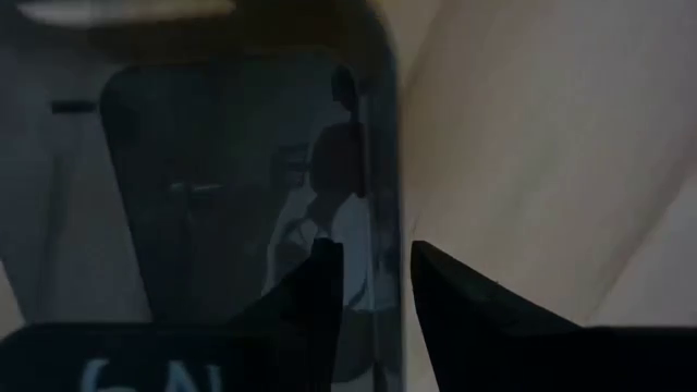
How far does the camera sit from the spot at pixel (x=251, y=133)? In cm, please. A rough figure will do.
approximately 17 cm

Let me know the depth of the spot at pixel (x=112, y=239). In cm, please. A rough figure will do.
approximately 19 cm

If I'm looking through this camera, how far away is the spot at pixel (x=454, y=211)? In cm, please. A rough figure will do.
approximately 18 cm

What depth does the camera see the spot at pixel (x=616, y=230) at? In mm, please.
approximately 180 mm

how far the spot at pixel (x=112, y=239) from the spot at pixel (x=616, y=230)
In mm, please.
approximately 265 mm

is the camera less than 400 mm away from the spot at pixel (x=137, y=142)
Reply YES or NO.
YES

